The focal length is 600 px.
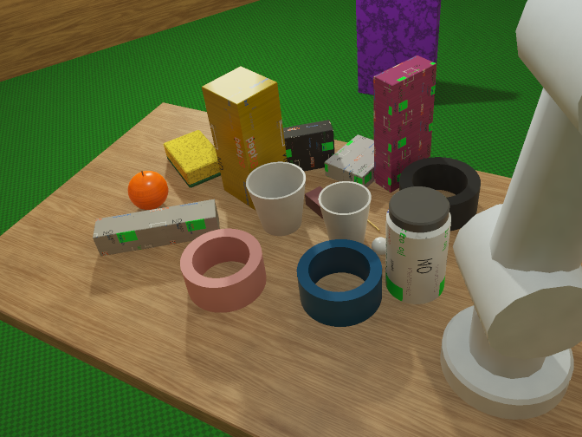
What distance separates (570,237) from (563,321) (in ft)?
0.293

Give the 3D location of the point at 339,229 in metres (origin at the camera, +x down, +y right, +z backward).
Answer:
(0.014, 0.065, -0.792)

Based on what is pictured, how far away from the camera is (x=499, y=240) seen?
533 mm

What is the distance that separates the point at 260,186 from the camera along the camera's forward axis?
0.868 m

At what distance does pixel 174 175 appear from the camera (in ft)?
3.280

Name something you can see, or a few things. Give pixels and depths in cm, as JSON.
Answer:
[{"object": "sponge", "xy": [193, 158], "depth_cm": 97.5}, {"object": "box", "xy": [402, 118], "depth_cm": 83.6}]

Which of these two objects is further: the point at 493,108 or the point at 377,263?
the point at 493,108

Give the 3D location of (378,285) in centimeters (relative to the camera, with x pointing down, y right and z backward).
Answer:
(8.0, 10.4, -71.9)

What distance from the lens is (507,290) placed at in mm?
521

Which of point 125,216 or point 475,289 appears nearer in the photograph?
point 475,289

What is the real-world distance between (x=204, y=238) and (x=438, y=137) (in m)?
1.996

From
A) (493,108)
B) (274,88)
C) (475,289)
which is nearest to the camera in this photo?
(475,289)

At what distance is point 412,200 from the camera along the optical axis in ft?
2.247

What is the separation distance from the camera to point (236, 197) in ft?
3.073

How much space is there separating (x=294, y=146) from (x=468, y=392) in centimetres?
46.5

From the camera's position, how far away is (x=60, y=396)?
1803 millimetres

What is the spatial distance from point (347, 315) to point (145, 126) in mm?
611

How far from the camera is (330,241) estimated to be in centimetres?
77.6
